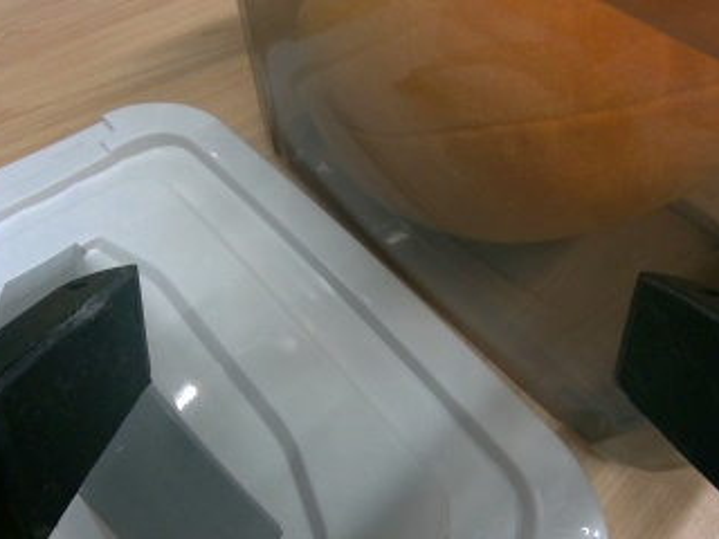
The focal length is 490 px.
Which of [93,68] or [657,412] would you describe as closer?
[657,412]

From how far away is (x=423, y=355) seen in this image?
6.23 inches

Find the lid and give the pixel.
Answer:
(311, 371)

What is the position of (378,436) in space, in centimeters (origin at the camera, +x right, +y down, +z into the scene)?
(0.6, 5.1, 15.0)

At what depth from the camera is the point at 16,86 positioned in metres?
0.225

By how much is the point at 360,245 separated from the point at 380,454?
74 millimetres

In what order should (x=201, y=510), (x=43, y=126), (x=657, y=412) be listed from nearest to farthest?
(x=657, y=412), (x=201, y=510), (x=43, y=126)

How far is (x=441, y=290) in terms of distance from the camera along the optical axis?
17.4cm

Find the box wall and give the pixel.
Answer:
(488, 304)

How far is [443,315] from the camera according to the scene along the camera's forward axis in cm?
17.6

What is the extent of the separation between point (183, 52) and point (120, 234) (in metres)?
0.118

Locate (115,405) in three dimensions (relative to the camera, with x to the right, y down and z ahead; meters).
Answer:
(-0.038, 0.021, 0.075)

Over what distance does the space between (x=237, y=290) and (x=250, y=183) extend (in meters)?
0.047

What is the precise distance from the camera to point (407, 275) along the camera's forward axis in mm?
181

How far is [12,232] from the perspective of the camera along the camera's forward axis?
0.590ft

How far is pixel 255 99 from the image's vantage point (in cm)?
23.1

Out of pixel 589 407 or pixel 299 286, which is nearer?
pixel 589 407

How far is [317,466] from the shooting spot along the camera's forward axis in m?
0.144

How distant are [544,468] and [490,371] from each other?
0.031 m
